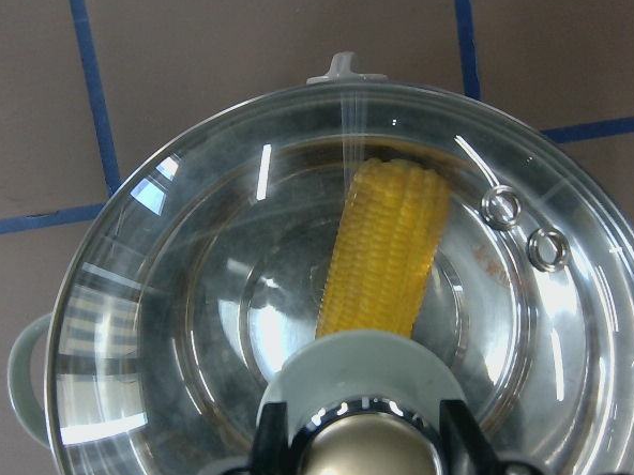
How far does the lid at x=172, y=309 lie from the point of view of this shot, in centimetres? 24.3 centimetres
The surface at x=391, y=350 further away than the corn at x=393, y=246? nope
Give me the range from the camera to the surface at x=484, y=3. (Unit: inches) 12.0 inches
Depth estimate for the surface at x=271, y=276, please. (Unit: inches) 11.6 inches
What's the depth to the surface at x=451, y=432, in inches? 5.5 inches
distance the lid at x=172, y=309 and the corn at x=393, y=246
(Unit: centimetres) 11.1 centimetres
